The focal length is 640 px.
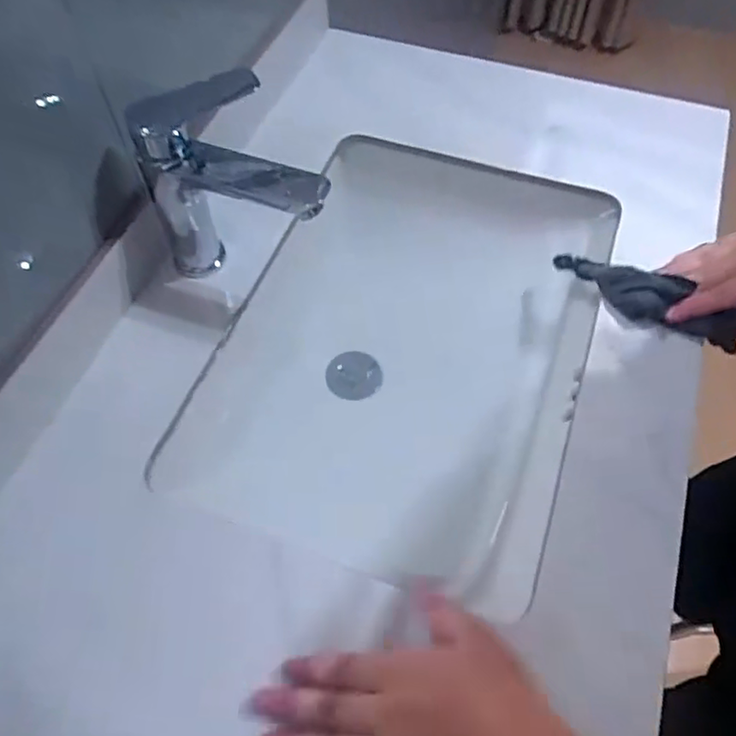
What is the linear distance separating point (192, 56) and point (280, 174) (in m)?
0.464

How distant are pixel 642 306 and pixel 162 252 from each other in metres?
0.423

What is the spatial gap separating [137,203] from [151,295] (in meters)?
0.079

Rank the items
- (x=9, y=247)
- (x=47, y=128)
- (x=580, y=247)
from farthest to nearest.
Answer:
(x=580, y=247), (x=9, y=247), (x=47, y=128)

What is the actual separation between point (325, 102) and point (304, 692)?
56.6 cm

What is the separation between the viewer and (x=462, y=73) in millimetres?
716

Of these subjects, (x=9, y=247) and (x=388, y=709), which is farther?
(x=9, y=247)

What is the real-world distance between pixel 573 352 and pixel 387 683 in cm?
35.0

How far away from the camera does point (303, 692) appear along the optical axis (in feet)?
1.295

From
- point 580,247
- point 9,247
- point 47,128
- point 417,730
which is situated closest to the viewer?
point 417,730

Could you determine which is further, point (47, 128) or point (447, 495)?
point (447, 495)

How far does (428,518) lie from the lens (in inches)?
25.25

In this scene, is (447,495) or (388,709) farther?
(447,495)

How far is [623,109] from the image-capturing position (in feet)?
2.341

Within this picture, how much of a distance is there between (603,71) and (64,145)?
222.6 cm

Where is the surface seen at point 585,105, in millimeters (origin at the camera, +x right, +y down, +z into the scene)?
(242, -292, 716)

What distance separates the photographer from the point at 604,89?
723 millimetres

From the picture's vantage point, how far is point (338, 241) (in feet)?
2.309

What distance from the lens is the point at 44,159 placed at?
55.1 cm

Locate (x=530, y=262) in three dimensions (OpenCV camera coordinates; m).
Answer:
(0.172, -0.112, 0.683)

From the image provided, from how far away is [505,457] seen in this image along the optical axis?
2.210ft

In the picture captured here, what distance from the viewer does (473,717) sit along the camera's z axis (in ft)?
1.170

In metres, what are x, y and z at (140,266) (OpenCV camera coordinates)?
(-0.195, -0.087, 0.552)
